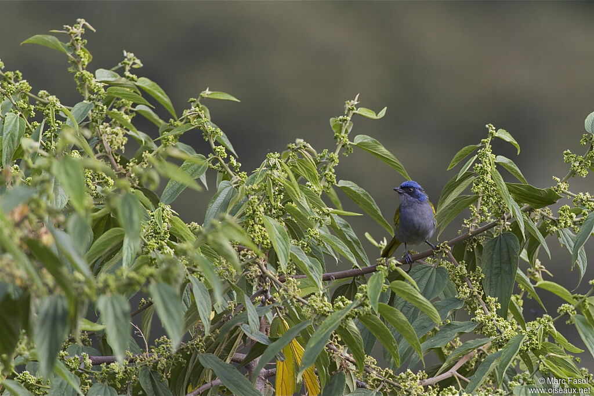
<question>does the camera sit more than 800 mm from the bird
Reply YES or NO.</question>
<answer>YES</answer>
<question>does the camera sit more than 800 mm from the spot at pixel (416,218)
Reply YES or NO.</question>
<answer>YES</answer>
<question>does the camera sit more than 1000 mm from the spot at pixel (574,169)
Reply YES or NO.</question>
<answer>NO</answer>
